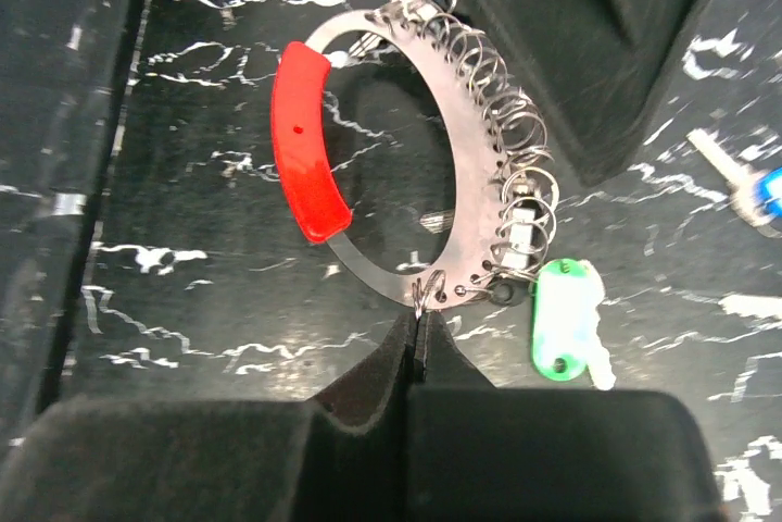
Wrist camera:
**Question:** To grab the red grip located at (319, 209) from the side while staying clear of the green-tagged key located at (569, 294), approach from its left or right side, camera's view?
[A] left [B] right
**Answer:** A

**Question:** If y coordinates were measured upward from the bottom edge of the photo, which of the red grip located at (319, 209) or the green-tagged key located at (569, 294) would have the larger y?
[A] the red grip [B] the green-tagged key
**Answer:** A

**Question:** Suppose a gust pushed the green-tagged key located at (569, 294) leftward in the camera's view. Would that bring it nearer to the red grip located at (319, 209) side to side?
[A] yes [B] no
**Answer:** A

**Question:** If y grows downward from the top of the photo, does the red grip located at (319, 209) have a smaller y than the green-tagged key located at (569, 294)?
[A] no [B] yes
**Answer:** B

